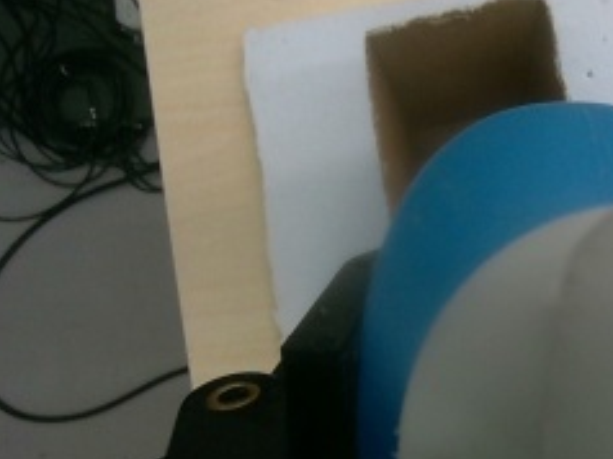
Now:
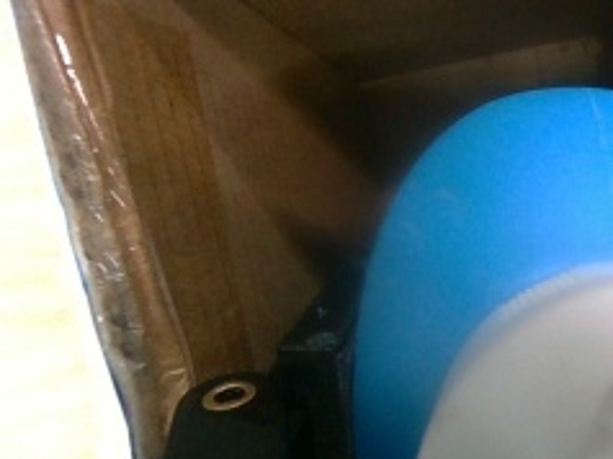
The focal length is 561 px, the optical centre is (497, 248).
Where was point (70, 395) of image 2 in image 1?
hidden
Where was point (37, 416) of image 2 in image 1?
hidden
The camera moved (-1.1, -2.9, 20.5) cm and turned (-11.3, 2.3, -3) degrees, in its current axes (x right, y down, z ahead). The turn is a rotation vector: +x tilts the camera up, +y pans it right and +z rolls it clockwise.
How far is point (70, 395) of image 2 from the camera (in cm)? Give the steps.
Match in image 1: hidden, so can't triangulate
Depth by eye: about 22.5 cm
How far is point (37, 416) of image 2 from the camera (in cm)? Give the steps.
Match in image 1: hidden, so can't triangulate
Depth by eye: about 22.6 cm
